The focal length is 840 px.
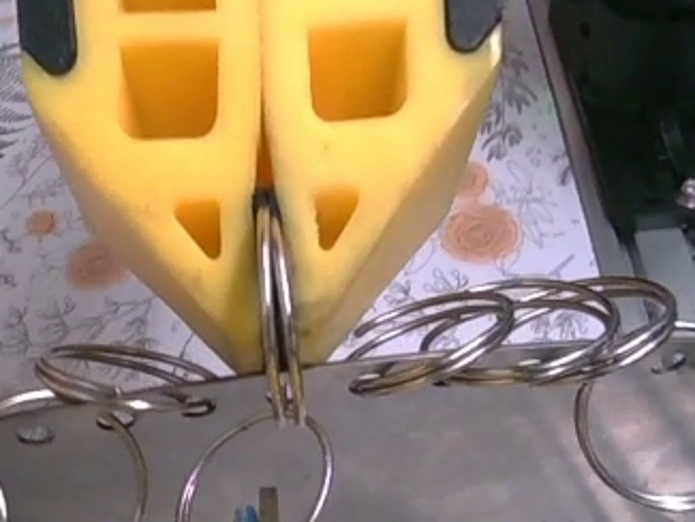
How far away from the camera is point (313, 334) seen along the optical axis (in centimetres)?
8.9

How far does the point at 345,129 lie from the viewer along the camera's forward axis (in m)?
0.087

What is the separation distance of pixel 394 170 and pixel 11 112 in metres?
0.529

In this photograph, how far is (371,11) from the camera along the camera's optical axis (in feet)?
0.288

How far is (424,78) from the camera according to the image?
88mm

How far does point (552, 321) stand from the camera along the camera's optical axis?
39.2 cm

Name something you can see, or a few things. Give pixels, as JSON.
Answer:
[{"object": "keyring", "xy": [490, 371]}]

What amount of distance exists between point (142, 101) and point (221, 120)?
0.013 metres

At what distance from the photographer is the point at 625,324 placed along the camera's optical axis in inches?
15.36

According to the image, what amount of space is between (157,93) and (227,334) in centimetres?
2.8

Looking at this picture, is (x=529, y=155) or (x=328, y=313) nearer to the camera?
(x=328, y=313)

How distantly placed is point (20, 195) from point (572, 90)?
331 mm

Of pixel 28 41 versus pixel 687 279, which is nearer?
pixel 28 41

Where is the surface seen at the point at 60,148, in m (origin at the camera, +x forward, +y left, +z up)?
(0.085, 0.030, 0.012)

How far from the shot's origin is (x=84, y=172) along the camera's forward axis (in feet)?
0.278

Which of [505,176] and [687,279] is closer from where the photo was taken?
[687,279]

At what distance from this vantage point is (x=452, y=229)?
1.433 feet

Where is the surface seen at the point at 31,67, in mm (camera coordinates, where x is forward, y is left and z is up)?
(84, 33, 20)
